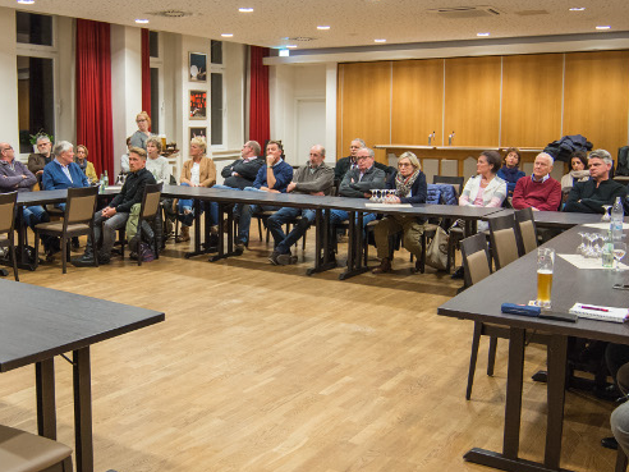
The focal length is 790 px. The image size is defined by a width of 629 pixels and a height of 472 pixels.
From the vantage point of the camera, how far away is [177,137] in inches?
507

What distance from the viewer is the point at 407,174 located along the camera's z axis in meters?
7.61

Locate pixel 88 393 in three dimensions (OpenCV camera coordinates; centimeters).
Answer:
(-81, 57, 277)

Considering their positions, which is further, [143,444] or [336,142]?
[336,142]

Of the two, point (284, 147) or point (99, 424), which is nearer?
point (99, 424)

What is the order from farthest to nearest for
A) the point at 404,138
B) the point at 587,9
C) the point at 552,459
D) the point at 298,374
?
1. the point at 404,138
2. the point at 587,9
3. the point at 298,374
4. the point at 552,459

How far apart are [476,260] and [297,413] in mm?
1243

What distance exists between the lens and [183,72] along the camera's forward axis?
12685mm

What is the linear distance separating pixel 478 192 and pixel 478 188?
0.06m

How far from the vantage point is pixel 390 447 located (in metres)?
3.58

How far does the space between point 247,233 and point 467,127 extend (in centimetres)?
622

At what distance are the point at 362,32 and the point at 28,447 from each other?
10.0m

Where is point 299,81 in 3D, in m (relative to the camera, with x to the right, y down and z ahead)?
(-0.31, -3.10, 15.83)

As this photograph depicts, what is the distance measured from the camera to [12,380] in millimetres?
4164

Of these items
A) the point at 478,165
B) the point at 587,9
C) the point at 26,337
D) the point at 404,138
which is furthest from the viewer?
the point at 404,138

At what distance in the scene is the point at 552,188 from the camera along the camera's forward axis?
7403mm

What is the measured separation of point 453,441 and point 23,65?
8976 mm

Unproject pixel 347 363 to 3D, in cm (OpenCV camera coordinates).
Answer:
(19, 76, 473)

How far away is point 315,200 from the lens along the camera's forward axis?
24.6 feet

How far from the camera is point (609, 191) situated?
23.6ft

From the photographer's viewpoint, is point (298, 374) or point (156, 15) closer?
point (298, 374)

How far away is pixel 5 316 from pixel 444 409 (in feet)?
7.42

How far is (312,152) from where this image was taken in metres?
9.00
